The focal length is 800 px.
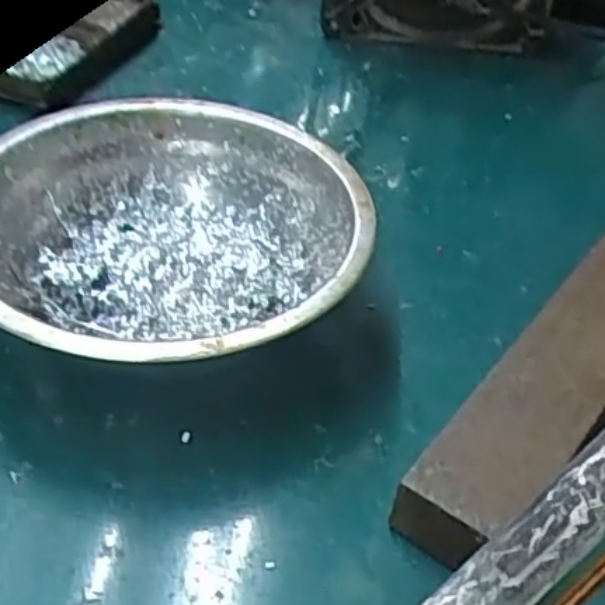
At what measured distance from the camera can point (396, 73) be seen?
0.403m

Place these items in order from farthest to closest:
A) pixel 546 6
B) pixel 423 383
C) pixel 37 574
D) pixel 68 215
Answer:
1. pixel 546 6
2. pixel 68 215
3. pixel 423 383
4. pixel 37 574

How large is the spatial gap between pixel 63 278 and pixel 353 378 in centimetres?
9.7

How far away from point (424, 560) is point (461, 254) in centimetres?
12.9

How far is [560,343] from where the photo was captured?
0.239m

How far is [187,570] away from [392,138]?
8.80 inches

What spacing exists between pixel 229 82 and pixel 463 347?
0.207 m

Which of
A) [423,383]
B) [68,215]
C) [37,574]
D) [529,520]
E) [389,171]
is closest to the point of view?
[529,520]

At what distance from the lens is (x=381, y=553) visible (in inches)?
8.04

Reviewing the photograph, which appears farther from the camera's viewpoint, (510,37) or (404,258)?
(510,37)

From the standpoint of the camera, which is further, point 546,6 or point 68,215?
point 546,6

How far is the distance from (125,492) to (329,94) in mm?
237

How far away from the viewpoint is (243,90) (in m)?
0.397

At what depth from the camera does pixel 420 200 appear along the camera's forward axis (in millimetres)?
322

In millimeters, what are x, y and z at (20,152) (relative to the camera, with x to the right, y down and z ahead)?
(-93, -49, 265)

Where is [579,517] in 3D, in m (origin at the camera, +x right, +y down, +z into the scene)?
(0.049, 0.038, 0.141)

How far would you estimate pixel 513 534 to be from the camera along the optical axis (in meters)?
0.144

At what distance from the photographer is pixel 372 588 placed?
0.196 meters

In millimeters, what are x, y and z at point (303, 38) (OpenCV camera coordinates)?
(1, -138, 423)

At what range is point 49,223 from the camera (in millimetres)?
275

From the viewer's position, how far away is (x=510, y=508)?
195 mm

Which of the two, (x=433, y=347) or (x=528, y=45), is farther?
(x=528, y=45)

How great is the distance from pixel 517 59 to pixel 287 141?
202 millimetres
